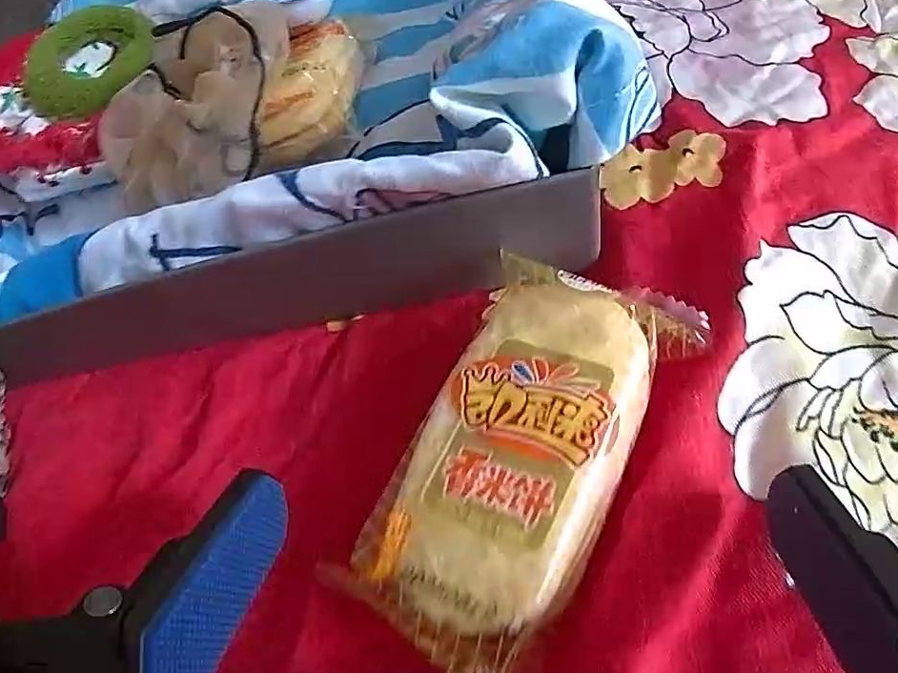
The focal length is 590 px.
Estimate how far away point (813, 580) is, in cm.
8.5
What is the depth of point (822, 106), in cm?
18.2
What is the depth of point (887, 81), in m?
0.190
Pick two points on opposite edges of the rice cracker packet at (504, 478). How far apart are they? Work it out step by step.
True size ≈ 4.1 cm
Endpoints: (417, 434), (600, 526)
Size in pixels = √((600 − 417)² + (526 − 434)²) = 205 px
